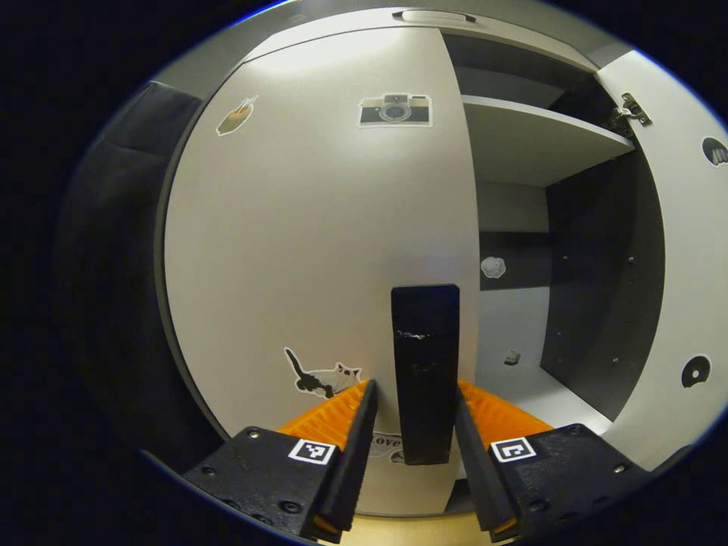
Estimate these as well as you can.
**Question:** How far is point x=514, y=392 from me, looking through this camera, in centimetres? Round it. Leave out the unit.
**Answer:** 33

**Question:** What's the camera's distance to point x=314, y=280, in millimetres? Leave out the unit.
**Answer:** 145

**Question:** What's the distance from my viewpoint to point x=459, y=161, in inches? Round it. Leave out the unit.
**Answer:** 5

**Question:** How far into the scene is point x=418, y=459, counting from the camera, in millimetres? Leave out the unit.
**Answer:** 110

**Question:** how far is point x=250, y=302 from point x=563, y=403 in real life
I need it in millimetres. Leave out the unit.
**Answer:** 471

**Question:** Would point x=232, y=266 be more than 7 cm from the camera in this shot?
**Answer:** yep

